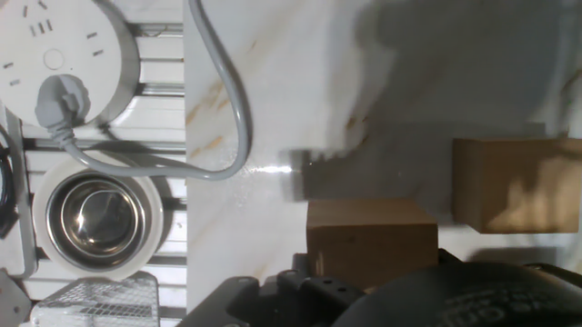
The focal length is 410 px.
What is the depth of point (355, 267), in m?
0.161
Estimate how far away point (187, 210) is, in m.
0.328
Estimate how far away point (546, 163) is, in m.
0.251
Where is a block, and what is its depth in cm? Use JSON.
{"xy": [373, 236], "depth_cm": 16.0}
